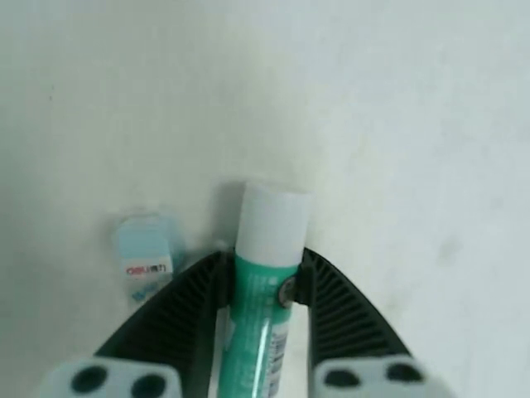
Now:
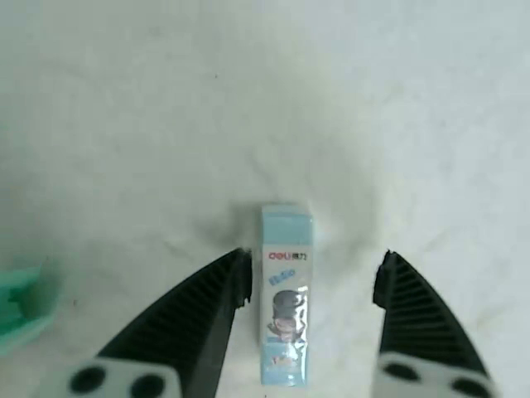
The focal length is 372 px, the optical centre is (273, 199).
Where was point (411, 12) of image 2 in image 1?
out of view
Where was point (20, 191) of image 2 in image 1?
out of view
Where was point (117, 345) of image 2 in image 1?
on the gripper
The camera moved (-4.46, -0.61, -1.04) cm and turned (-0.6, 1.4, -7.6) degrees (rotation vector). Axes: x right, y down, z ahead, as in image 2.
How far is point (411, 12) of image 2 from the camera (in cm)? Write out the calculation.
In image 1: out of view, so can't triangulate
Estimated depth ≈ 12.8 cm
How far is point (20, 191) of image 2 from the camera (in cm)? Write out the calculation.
In image 1: out of view, so can't triangulate
Estimated depth ≈ 13.8 cm
